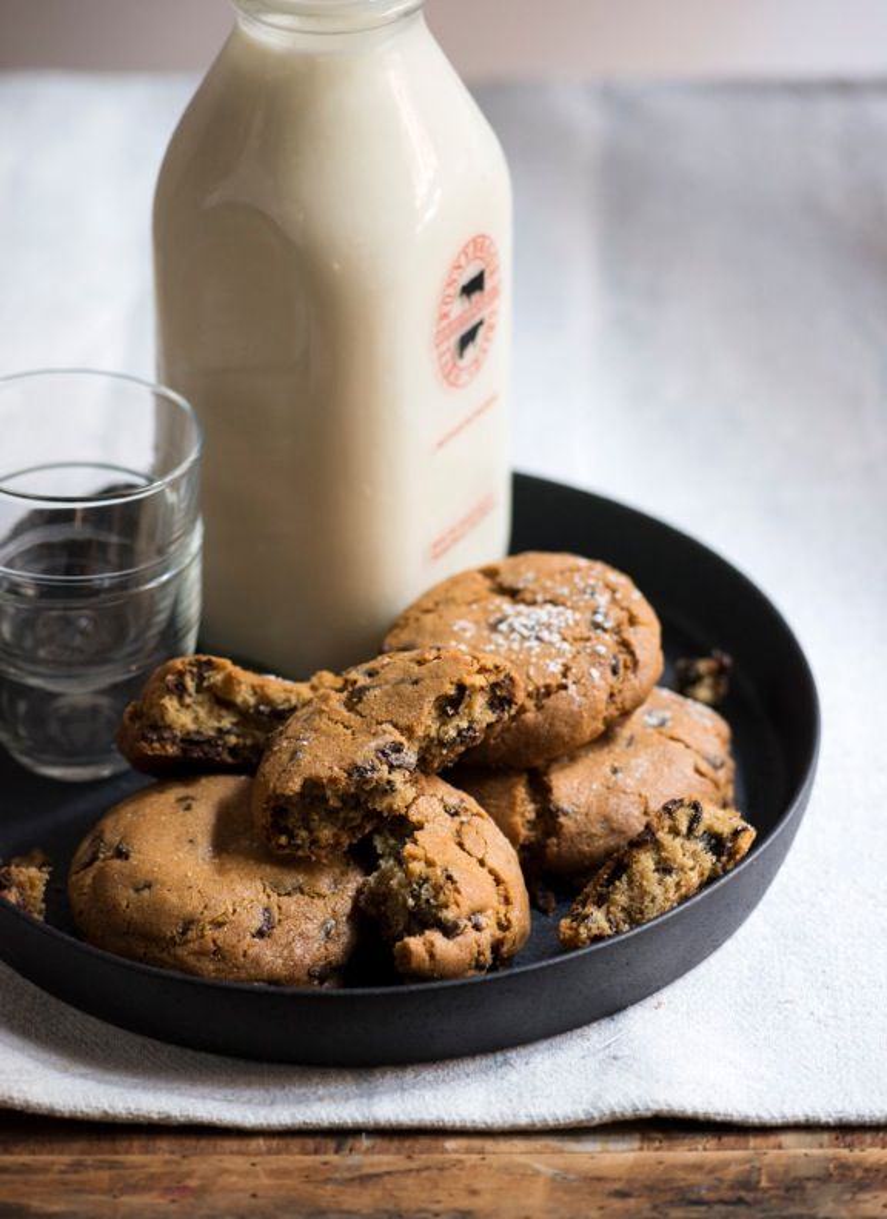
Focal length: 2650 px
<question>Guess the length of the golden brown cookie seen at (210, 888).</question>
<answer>77 mm</answer>
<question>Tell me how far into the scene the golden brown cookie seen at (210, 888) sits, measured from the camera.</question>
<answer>706 mm</answer>
